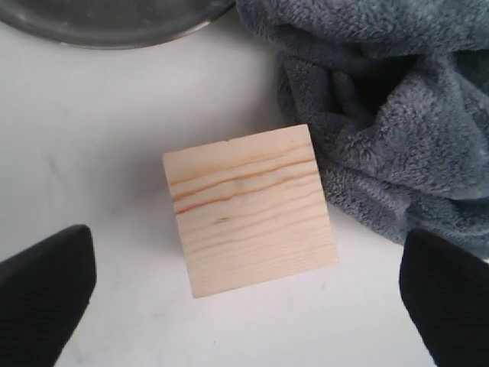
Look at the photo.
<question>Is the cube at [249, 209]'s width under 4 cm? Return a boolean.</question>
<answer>False</answer>
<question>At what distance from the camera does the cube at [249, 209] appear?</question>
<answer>Estimated at 19.3 cm.</answer>
